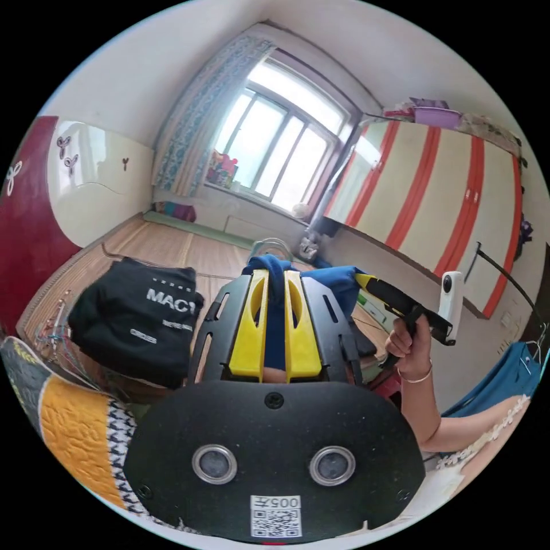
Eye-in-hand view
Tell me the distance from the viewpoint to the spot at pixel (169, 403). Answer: 0.04 metres
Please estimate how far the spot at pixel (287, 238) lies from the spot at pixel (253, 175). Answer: 1.05 metres
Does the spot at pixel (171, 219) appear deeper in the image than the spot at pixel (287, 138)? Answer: Nope
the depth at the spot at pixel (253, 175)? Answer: 2.00 metres
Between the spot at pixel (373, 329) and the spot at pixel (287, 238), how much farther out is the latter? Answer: 1.03 metres
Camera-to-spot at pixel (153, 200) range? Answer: 1.44 metres
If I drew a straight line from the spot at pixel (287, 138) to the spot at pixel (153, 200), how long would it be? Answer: 2.04 metres
